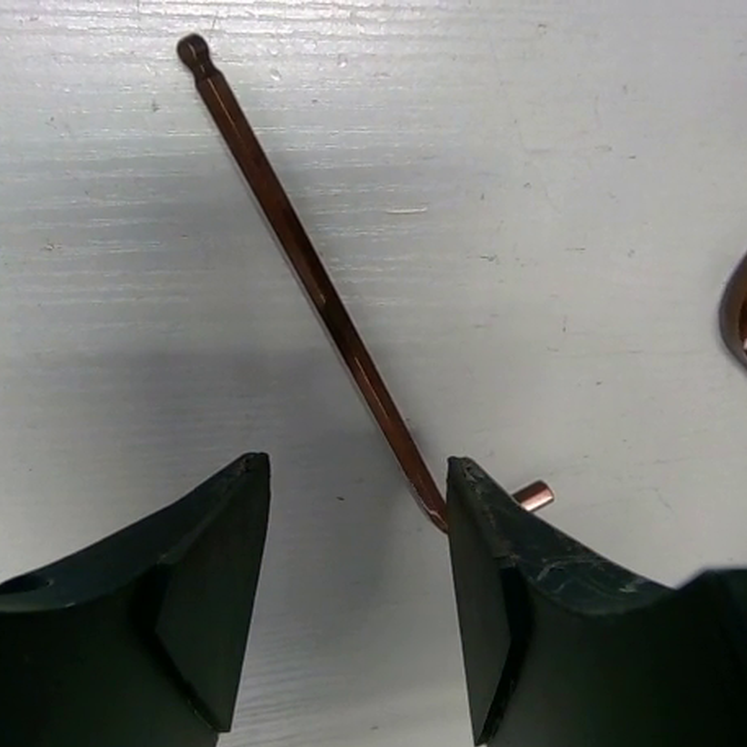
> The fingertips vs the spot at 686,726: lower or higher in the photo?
higher
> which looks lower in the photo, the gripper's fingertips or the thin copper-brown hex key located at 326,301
the gripper's fingertips
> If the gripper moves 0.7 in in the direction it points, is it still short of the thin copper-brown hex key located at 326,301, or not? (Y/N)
Y
